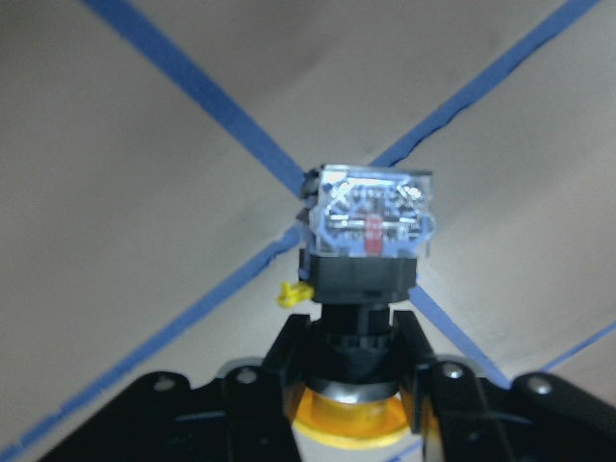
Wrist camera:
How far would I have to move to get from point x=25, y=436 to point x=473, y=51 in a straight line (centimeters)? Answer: They're about 27.2 centimeters apart.
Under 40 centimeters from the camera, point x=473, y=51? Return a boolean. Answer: true
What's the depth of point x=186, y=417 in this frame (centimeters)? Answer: Maybe 9.9 centimeters.
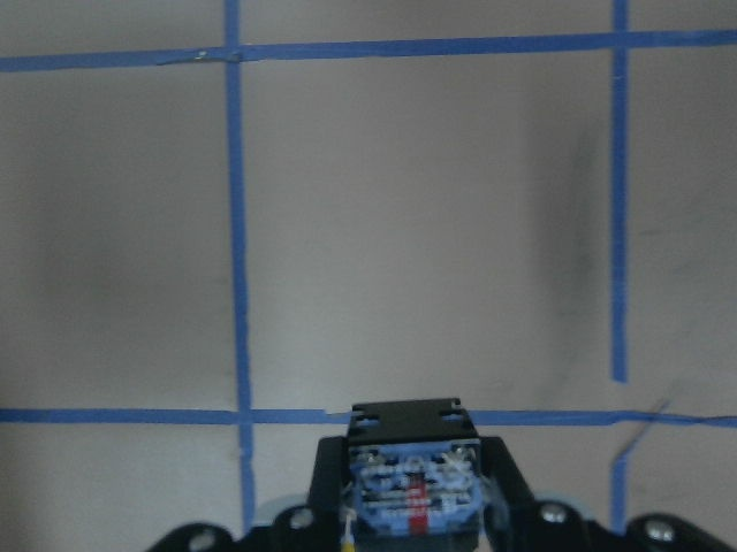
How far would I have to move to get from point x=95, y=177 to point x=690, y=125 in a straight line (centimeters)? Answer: They're about 37.8 centimeters apart.
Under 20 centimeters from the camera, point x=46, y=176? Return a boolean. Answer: false
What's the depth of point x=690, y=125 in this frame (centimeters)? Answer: Maybe 32.6 centimeters.
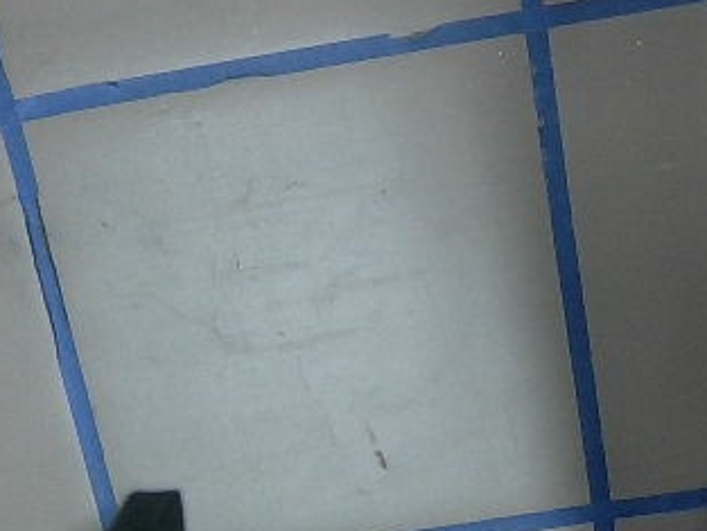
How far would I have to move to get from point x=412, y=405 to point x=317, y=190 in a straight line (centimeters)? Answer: They're about 11.2 centimeters apart.
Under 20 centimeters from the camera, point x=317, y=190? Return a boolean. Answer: false
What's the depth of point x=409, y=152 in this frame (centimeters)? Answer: Maybe 47.4 centimeters.
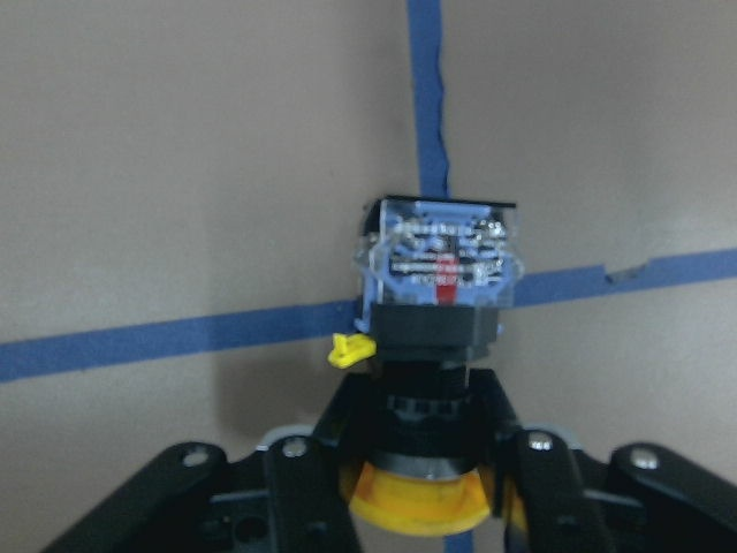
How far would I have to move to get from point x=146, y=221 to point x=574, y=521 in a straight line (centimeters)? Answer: They're about 12.0 centimeters apart.
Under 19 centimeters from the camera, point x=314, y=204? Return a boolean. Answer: true
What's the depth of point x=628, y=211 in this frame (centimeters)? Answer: Maybe 17.1 centimeters.
